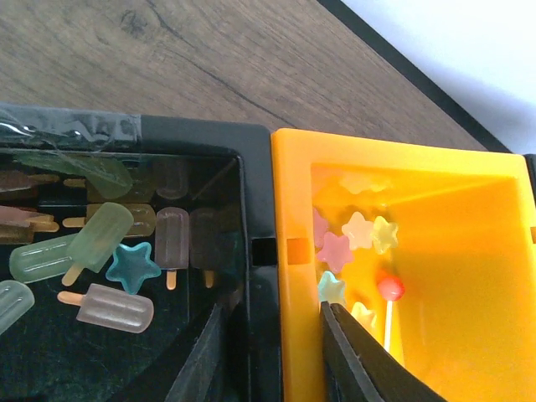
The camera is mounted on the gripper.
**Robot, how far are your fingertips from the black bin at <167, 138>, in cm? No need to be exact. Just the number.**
6

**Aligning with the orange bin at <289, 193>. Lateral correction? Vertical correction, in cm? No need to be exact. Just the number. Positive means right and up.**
0, 4

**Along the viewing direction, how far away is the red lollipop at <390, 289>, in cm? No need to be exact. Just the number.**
18

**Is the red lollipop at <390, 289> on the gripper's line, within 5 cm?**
nope

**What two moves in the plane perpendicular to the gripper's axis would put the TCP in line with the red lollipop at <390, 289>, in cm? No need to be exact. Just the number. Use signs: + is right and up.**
6, -5

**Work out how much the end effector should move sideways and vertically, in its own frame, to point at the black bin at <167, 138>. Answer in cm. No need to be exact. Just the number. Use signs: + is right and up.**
-3, 5

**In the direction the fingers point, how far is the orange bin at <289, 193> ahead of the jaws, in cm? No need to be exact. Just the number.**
1

